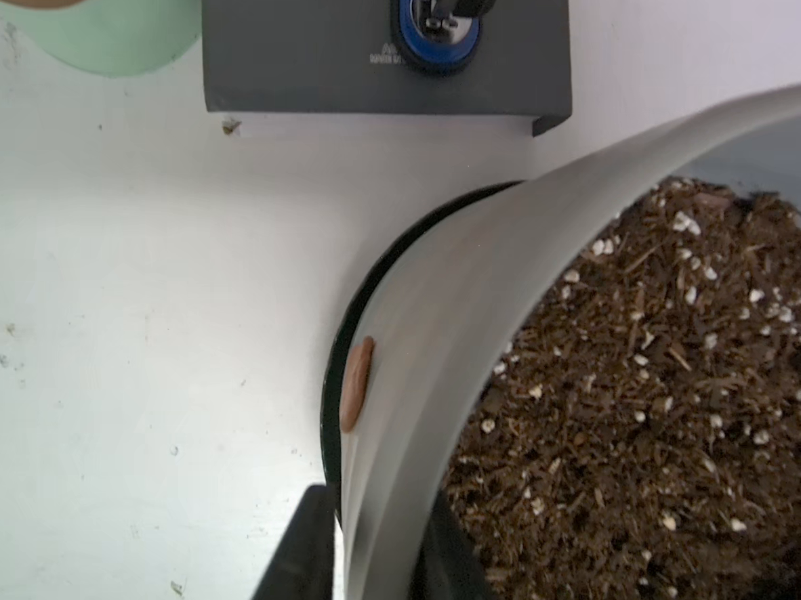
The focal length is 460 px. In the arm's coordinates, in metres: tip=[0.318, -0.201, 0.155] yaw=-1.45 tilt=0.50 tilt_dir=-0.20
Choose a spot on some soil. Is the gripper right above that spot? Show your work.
Soil: at (656, 495)
Spot straight below the gripper: (376, 505)
Gap right in the image ~ 0.098 m
Gap up in the image ~ -0.024 m, after correcting for the viewing angle (in raw pixels, the point is above the landing spot)
Image right, in the arm's axes = (cos(yaw), sin(yaw)) = (cos(-1.45), sin(-1.45)) = (0.121, -0.993)
Image up, in the arm's axes = (-sin(yaw), cos(yaw)) = (0.993, 0.121)
Move = gap right * image right + gap up * image up = 0.098 * (0.121, -0.993) + (-0.024) * (0.993, 0.121) = (-0.012, -0.100) m
Goal = tip + move = (0.318, -0.201) + (-0.012, -0.100) = (0.306, -0.301) m
Length of the move = sqrt((-0.012)**2 + (-0.100)**2) = 0.101 m
Lined up (within 0.02 m)? 0.101 >= 0.02, so no
